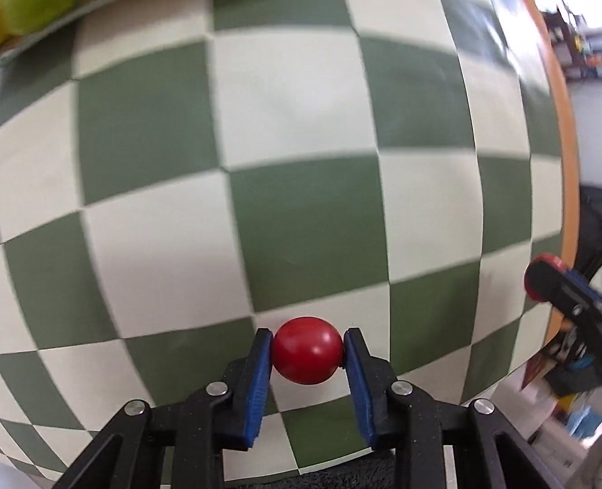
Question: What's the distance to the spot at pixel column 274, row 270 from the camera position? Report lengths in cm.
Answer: ~14.0 cm

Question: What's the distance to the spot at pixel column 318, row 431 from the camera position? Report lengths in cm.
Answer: ~17.0 cm

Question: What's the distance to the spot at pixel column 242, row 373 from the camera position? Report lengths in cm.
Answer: ~8.3 cm

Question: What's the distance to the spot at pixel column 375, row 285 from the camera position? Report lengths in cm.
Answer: ~15.5 cm

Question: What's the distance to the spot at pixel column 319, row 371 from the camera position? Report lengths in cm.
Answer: ~10.7 cm

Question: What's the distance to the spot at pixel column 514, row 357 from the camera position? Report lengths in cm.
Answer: ~21.5 cm

